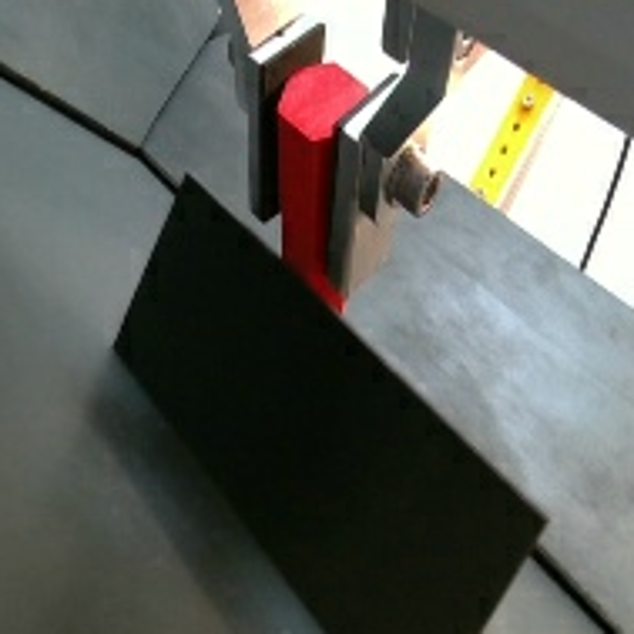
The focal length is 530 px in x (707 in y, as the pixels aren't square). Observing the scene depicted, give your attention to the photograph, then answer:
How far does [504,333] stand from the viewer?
1.312 feet

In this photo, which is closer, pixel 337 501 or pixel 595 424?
pixel 337 501

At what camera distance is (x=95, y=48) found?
43.7 centimetres

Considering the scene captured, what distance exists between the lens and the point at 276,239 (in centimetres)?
43.6

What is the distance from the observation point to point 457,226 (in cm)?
45.9

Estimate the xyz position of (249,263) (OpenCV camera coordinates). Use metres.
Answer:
(-0.019, -0.011, 0.145)

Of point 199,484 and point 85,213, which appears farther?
point 85,213

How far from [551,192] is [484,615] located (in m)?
0.50

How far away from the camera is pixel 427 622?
0.381ft

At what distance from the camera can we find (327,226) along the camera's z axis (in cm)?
13.6

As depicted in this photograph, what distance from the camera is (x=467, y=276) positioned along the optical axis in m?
0.43

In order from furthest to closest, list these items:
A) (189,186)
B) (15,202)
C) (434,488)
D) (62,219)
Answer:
(62,219) > (15,202) > (189,186) > (434,488)

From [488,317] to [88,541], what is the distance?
357mm

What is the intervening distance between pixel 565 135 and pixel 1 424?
1.860 ft

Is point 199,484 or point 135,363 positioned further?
point 135,363

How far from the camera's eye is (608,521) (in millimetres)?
329

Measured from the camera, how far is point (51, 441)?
0.364 feet

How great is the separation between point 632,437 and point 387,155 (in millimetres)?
331

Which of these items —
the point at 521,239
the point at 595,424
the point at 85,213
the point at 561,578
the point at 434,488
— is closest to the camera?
the point at 434,488

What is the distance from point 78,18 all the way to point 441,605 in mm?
445

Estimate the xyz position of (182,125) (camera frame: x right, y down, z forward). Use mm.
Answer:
(-131, -140, 508)

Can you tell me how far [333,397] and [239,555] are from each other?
0.04 meters

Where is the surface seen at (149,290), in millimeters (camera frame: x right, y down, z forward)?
(-52, -6, 160)
